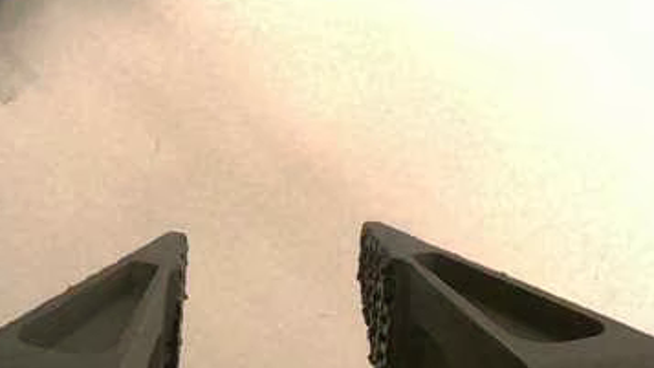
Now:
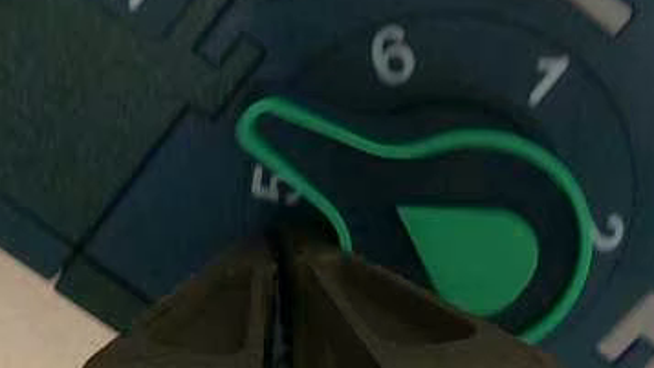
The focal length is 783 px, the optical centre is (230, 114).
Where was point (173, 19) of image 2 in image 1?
out of view
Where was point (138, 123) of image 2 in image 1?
out of view
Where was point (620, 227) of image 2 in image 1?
out of view
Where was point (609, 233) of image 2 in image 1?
out of view
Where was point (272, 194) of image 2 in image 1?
out of view
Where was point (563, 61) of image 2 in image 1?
out of view
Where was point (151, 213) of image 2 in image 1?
out of view
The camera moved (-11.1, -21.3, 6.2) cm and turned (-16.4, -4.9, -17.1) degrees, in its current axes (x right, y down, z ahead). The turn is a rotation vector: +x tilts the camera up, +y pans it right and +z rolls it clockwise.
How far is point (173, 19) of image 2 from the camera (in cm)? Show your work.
Same point in image 1: out of view, so can't triangulate
Estimated depth ≈ 14.2 cm
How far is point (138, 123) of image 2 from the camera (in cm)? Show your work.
Same point in image 1: out of view, so can't triangulate
Estimated depth ≈ 14.7 cm
